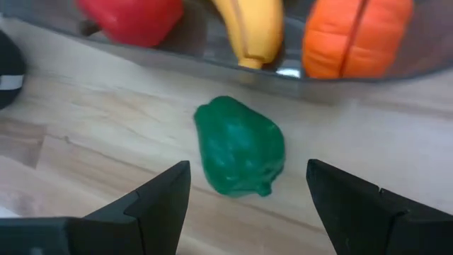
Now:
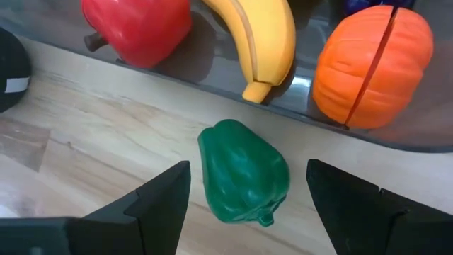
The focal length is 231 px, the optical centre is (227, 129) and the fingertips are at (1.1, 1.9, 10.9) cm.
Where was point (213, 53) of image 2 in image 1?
[205, 39]
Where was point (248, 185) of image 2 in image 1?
[244, 154]
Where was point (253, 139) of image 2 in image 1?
[247, 111]
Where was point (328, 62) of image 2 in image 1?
[314, 26]
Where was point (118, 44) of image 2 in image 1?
[112, 29]
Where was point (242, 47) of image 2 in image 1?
[231, 24]
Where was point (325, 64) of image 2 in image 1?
[311, 29]
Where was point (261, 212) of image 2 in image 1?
[258, 181]
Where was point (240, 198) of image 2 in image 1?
[237, 167]
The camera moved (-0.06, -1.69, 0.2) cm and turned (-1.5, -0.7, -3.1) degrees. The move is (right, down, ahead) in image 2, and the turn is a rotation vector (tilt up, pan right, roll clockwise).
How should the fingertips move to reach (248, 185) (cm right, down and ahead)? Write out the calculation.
Match in image 1: (244, 154)
Lens distortion: small
Corrected for the turn = (244, 154) rotated by (1.5, 0.7, 3.1) degrees = (246, 149)
Shift in y = 149 − 185 = -36 px
Pixels from centre = 149 − 129 = 20 px
Depth = (focal length × move down − pixels from centre × move ahead) / shift = (231 × (-1.69) − 20 × 0.2) / (-36) = (-390.39 − 4) / (-36) = -394.39 / (-36) = 11.0 cm
Right of the camera = (x − centre x) × depth / focal length = (248 − 227) × 11.0 / 231 = 1.0 cm
Down from the camera = (y − centre y) × depth / focal length = (185 − 129) × 11.0 / 231 = 2.7 cm
From the fingertips = (right, down, depth) − fingertips = (1.0, 2.7, 11.0) − (1.1, 1.9, 10.9) = (-0.1, 0.8, 0.1) cm
Between the fingers? yes
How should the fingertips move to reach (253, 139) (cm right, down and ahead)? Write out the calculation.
Match in image 1: (247, 111)
Lens distortion: small
Corrected for the turn = (247, 111) rotated by (1.5, 0.7, 3.1) degrees = (251, 106)
Shift in y = 106 − 139 = -33 px
Pixels from centre = 106 − 129 = -23 px
Depth = (focal length × move down − pixels from centre × move ahead) / shift = (231 × (-1.69) − (-23) × 0.2) / (-33) = (-390.39 − (-4.6)) / (-33) = -385.79 / (-33) = 11.7 cm
Right of the camera = (x − centre x) × depth / focal length = (253 − 227) × 11.7 / 231 = 1.3 cm
Down from the camera = (y − centre y) × depth / focal length = (139 − 129) × 11.7 / 231 = 0.5 cm
From the fingertips = (right, down, depth) − fingertips = (1.3, 0.5, 11.7) − (1.1, 1.9, 10.9) = (0.2, -1.4, 0.8) cm
Between the fingers? maybe
